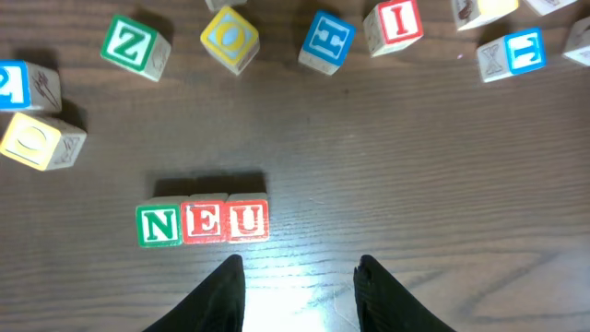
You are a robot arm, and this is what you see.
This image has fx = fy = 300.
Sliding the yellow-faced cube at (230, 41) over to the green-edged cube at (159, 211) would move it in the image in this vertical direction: down.
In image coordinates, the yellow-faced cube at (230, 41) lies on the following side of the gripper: left.
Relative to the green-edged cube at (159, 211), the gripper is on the right.
